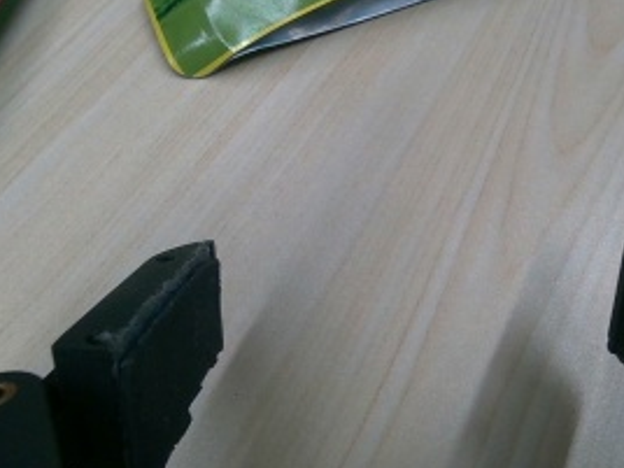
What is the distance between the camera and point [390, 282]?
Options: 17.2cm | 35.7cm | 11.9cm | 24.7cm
11.9cm
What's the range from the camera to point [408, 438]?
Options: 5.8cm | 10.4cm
10.4cm
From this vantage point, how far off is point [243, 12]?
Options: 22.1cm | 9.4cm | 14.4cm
14.4cm
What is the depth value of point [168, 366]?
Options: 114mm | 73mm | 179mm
73mm
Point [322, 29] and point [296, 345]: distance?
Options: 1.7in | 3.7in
3.7in
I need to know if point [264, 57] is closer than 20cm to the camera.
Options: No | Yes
Yes
